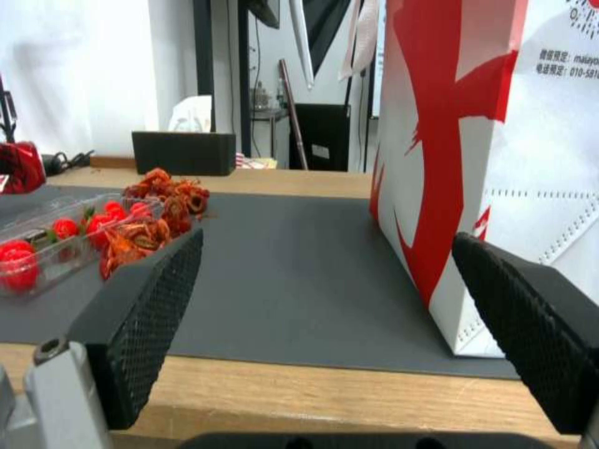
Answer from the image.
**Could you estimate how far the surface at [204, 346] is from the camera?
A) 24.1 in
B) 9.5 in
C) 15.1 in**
B

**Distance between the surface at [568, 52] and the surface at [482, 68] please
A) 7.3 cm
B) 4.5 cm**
B

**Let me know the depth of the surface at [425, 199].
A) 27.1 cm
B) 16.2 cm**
A

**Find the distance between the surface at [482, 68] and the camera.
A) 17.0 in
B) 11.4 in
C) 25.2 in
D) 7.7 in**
D

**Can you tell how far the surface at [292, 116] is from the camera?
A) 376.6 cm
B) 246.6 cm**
B

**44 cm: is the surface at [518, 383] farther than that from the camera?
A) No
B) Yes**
A

